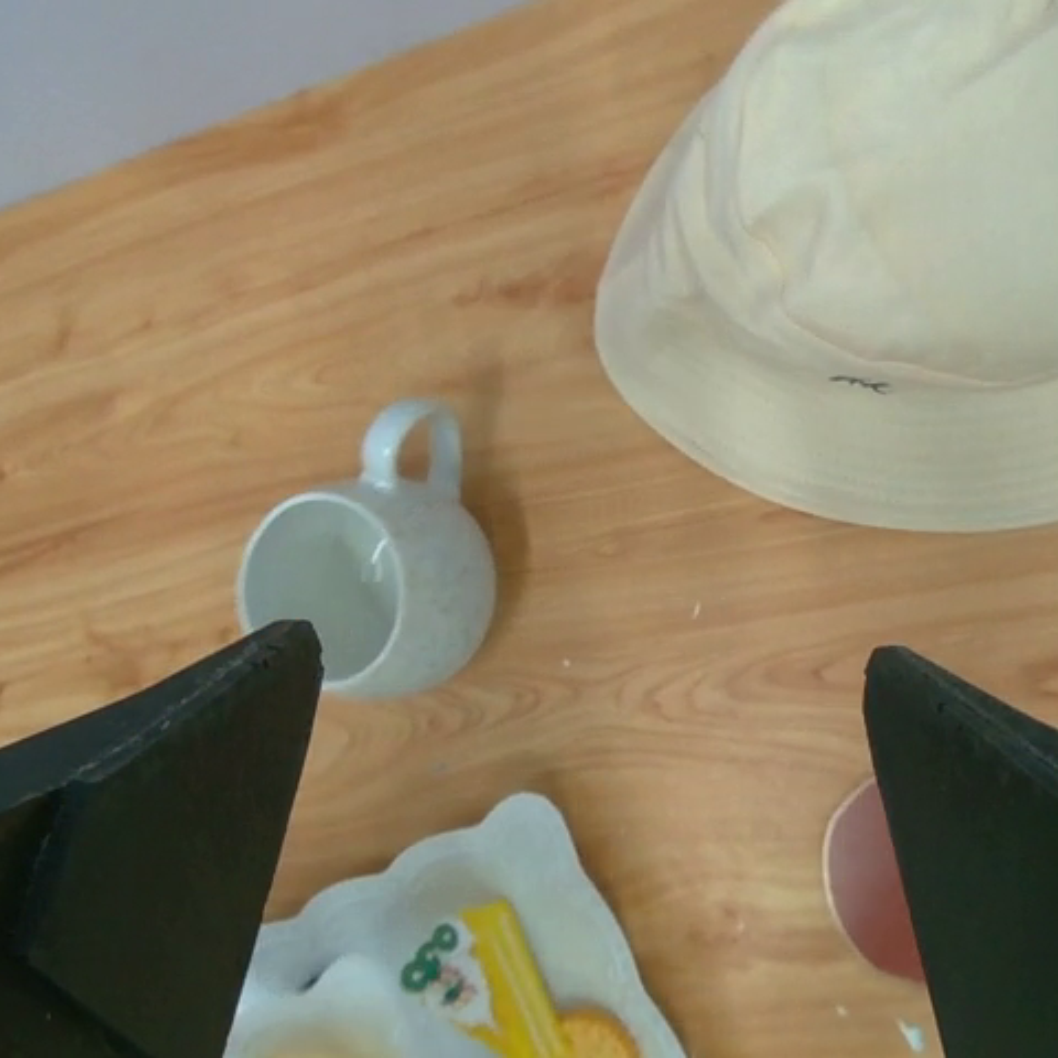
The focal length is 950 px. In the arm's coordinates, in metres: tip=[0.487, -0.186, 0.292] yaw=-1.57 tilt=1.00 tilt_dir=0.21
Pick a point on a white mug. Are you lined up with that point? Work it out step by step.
White mug: pixel (371, 578)
Going straight down, the gripper lands at: (790, 644)
Gap right in the image ≈ -0.163 m
Gap up in the image ≈ 0.023 m
Image right, in the arm's axes = (cos(yaw), sin(yaw)) = (cos(-1.57), sin(-1.57)) = (0.001, -1.000)
Image up, in the arm's axes = (-sin(yaw), cos(yaw)) = (1.000, 0.001)
Move = gap right · image right + gap up · image up = -0.163 · (0.001, -1.000) + 0.023 · (1.000, 0.001) = (0.023, 0.163) m
Target = tip + move = (0.487, -0.186) + (0.023, 0.163) = (0.510, -0.023) m
Distance to move = √(0.023² + 0.163²) = 0.165 m
Lined up (within 0.02 m)? 0.165 ≥ 0.02, so no
